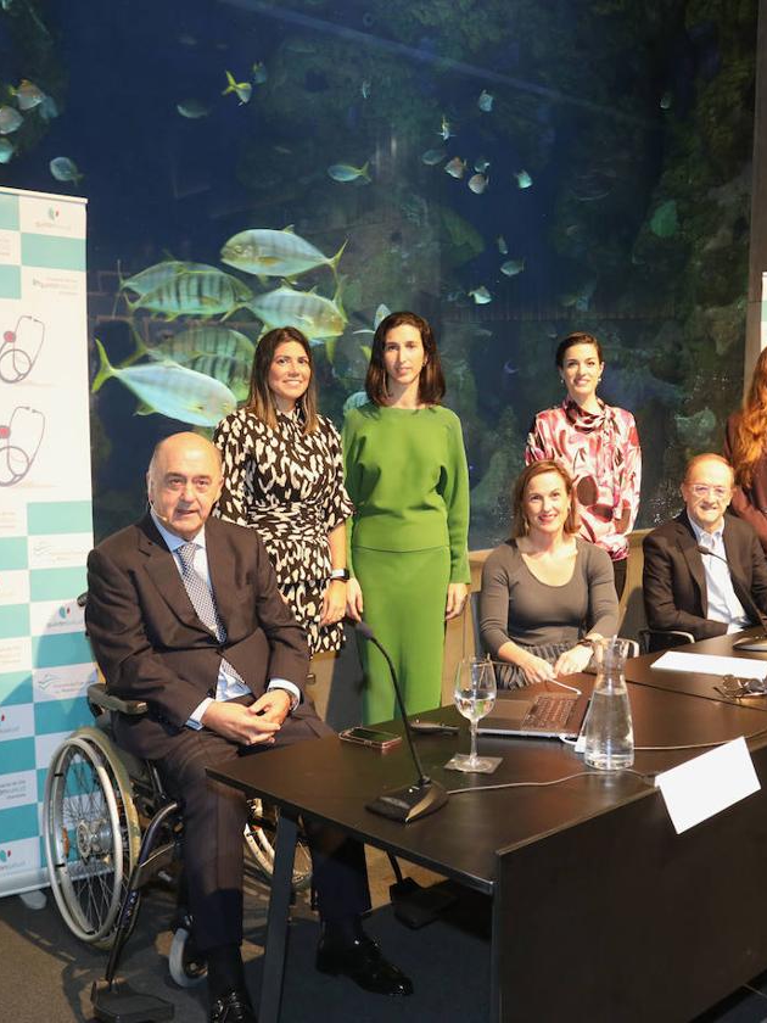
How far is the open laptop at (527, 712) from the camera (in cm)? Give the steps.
Edges: (481, 720), (582, 723)
Actual span across the view ≈ 19.5 cm
Apparent span = sqrt((582 - 481)^2 + (723 - 720)^2) = 101 px
Focal length ≈ 1120 px
Depth = focal length * actual span / apparent span = 1120 * 19.5 / 101 = 216.2 cm
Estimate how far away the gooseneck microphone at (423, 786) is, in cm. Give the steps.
Edges: (367, 624), (382, 816)
Actual span across the view ≈ 29.3 cm
Apparent span = sqrt((382 - 367)^2 + (816 - 624)^2) = 193 px
Depth = focal length * actual span / apparent span = 1120 * 29.3 / 193 = 170.0 cm
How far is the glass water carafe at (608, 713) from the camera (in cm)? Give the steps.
Edges: (606, 641), (611, 771)
Actual span across the view ≈ 21.8 cm
Apparent span = sqrt((611 - 606)^2 + (771 - 641)^2) = 130 px
Depth = focal length * actual span / apparent span = 1120 * 21.8 / 130 = 187.8 cm
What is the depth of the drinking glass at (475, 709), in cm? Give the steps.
Edges: (485, 658), (471, 773)
Actual span across the view ≈ 19.8 cm
Apparent span = sqrt((485 - 471)^2 + (773 - 658)^2) = 116 px
Depth = focal length * actual span / apparent span = 1120 * 19.8 / 116 = 191.2 cm
